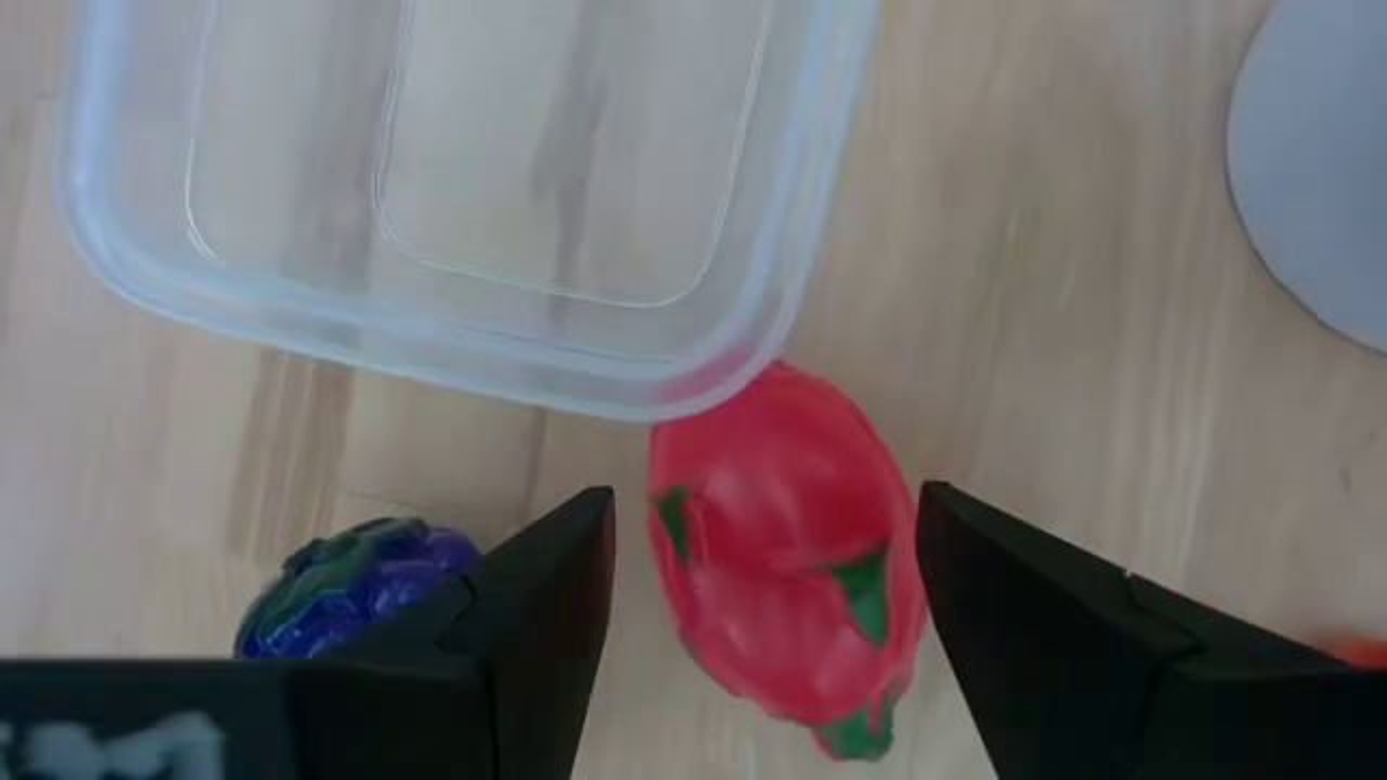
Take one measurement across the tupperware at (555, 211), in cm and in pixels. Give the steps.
True span: about 18.6 cm
Edge pixels: (66, 211), (824, 211)
Span in pixels = 824 - 66 = 758 px
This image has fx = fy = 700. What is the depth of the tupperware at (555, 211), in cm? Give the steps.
Distance = focal length * true span / span in pixels = 700 * 18.6 / 758 = 17.2 cm
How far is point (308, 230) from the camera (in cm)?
16.6
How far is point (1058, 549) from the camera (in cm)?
8.0
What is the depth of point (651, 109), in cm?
15.7
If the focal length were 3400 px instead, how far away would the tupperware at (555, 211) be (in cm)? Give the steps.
Distance = focal length * true span / span in pixels = 3400 * 18.6 / 758 = 83.4 cm
